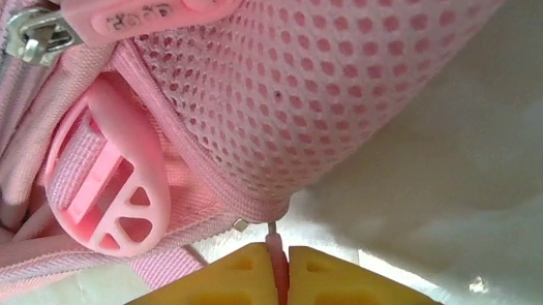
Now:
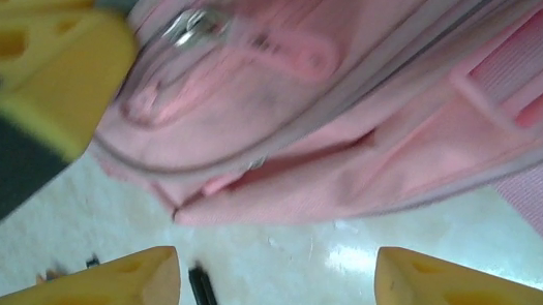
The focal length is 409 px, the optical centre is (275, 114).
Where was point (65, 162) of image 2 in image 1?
moved
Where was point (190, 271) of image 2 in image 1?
out of view
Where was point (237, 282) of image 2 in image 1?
out of view
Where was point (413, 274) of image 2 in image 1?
on the gripper
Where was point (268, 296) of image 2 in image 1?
out of view
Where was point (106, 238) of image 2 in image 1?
out of view
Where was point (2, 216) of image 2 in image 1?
out of view
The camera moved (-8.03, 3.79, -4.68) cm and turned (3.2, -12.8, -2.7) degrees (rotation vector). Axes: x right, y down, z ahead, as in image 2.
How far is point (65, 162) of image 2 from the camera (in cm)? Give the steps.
Match in image 1: it moved, so can't triangulate
Estimated depth ≈ 10.9 cm
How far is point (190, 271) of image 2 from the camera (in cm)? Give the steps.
Match in image 1: out of view, so can't triangulate
Estimated depth ≈ 29.5 cm
